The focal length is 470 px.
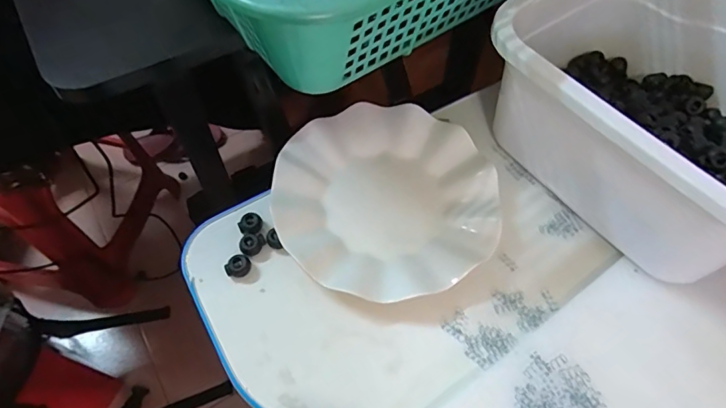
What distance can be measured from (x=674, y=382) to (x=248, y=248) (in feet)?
1.063

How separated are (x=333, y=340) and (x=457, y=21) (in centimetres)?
25.9

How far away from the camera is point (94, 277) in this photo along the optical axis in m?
0.982

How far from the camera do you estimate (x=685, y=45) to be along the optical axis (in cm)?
41.0

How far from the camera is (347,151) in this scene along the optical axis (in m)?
0.427

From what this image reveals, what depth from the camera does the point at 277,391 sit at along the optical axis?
33.0 cm

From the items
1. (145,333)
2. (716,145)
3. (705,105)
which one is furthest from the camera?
(145,333)

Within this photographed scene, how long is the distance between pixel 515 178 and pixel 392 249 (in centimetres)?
13.5

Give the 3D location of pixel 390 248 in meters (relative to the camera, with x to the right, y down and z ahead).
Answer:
(0.022, 0.036, 0.382)

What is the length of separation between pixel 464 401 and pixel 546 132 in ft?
0.686

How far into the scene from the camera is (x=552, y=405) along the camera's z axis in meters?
0.317

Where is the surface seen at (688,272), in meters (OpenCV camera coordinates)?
(0.233, 0.049, 0.337)

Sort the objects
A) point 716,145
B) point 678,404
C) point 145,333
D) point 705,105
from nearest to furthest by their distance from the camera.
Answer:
point 678,404 → point 716,145 → point 705,105 → point 145,333

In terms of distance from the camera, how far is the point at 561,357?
1.091ft

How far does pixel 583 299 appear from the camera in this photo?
1.183ft

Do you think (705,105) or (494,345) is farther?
(705,105)

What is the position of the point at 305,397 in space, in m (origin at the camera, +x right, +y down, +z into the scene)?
(-0.040, 0.135, 0.329)

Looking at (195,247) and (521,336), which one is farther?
(195,247)

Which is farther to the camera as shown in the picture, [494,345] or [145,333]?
[145,333]

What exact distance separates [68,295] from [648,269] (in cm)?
105.1

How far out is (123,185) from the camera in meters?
1.192

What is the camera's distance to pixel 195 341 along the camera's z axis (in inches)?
38.26

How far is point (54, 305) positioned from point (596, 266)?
3.455ft
